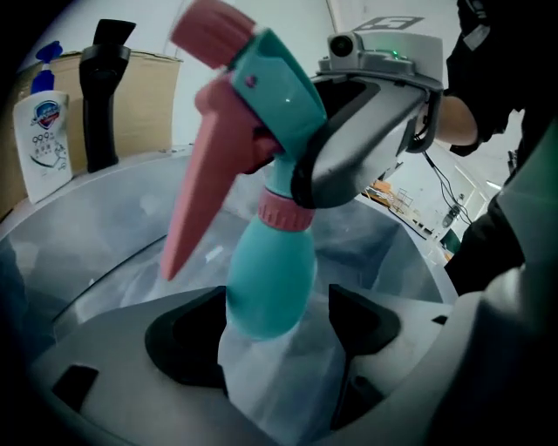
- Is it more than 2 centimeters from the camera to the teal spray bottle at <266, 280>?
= yes
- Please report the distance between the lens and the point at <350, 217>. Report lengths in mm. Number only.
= 193
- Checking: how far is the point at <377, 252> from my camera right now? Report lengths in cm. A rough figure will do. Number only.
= 19
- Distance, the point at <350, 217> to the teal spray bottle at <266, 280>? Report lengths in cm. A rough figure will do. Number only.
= 19
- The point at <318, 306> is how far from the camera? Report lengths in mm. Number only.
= 164
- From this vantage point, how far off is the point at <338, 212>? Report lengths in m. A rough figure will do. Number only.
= 0.20
